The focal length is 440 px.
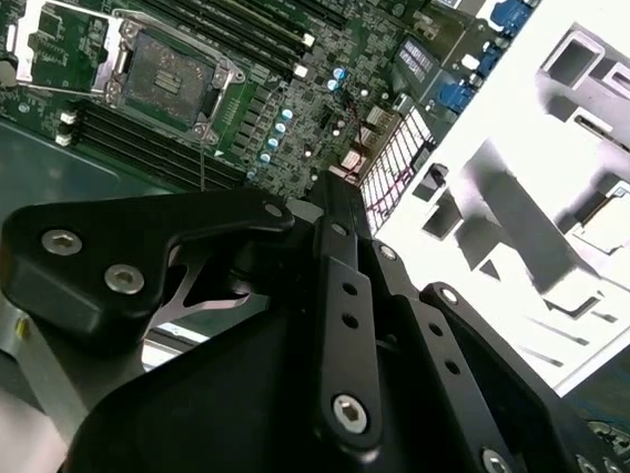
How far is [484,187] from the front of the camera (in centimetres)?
39.2

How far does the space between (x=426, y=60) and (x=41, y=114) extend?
0.989 feet

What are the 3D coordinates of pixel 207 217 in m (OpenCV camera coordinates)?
(-0.024, -0.004, 0.099)

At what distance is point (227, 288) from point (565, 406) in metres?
0.079

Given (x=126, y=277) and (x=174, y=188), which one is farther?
(x=174, y=188)

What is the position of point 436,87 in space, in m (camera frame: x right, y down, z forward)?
(0.062, -0.077, 0.225)

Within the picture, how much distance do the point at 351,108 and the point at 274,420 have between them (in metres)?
0.300

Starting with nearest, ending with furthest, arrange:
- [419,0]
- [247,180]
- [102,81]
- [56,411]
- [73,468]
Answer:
[73,468] → [56,411] → [419,0] → [102,81] → [247,180]

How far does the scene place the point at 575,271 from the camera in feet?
0.874

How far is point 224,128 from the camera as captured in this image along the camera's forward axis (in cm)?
34.9

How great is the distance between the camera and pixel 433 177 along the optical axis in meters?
0.207

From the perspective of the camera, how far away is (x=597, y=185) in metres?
0.389

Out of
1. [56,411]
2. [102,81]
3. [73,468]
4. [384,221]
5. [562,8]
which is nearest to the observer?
[73,468]

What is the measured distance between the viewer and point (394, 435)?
2.90 inches

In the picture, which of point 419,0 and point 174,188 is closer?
point 419,0

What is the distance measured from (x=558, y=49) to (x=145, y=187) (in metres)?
0.330

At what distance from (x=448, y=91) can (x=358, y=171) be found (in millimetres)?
126

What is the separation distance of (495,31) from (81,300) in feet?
0.702

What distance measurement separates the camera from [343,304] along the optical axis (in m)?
0.088

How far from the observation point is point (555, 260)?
28.4 centimetres

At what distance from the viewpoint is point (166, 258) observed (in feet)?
0.270

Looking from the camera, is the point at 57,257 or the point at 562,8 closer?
the point at 57,257

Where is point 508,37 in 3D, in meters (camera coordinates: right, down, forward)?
(0.090, -0.093, 0.203)
